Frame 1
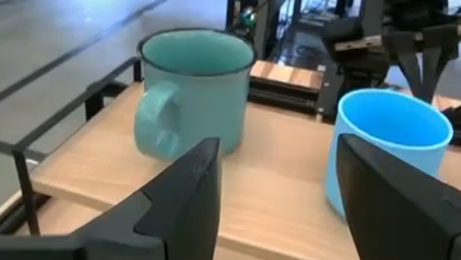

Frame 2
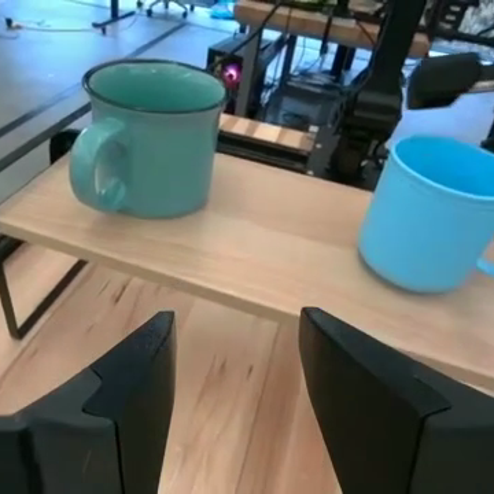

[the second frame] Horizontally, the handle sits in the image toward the left.
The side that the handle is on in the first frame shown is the left.
